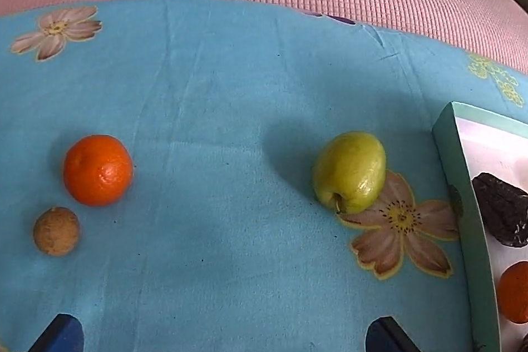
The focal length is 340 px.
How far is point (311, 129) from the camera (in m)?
0.207
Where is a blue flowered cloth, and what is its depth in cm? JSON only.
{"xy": [223, 301], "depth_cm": 15.8}
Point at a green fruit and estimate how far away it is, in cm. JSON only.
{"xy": [350, 168], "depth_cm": 16.1}
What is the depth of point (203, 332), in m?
0.151
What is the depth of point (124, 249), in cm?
16.9
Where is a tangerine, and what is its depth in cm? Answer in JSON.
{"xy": [97, 163], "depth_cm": 16.3}
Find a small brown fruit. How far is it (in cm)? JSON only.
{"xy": [56, 228], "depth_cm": 15.6}
